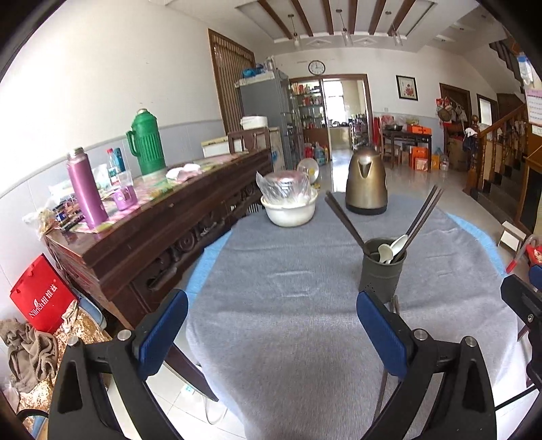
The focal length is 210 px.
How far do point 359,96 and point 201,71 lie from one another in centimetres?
366.8

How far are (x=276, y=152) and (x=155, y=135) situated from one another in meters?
1.926

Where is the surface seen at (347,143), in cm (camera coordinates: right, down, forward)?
(190.7, -219.2, 458.6)

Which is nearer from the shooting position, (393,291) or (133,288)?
(393,291)

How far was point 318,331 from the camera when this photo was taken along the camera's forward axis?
1.052 feet

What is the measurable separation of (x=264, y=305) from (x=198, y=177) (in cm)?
42.2

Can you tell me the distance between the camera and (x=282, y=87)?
259.1 centimetres

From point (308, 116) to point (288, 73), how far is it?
1.155m

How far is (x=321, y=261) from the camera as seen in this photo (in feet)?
1.608

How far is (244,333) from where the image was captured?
1.111 feet

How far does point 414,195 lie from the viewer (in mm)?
2229

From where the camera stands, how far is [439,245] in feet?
1.447

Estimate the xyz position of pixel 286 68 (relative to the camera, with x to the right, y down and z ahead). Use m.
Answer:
(0.359, -3.708, 3.635)

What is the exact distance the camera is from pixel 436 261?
39.5 cm

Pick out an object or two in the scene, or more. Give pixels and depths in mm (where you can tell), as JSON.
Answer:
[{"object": "green thermos", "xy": [146, 142], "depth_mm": 728}, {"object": "purple flask", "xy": [85, 188]}, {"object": "spoons", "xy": [393, 249], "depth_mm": 299}, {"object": "dark wooden sideboard", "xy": [163, 223], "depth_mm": 463}, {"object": "holder", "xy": [383, 271], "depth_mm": 303}]

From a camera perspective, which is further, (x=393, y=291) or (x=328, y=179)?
(x=328, y=179)

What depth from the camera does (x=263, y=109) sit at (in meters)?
2.730

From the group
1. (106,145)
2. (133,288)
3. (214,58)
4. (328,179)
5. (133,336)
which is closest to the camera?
(133,336)
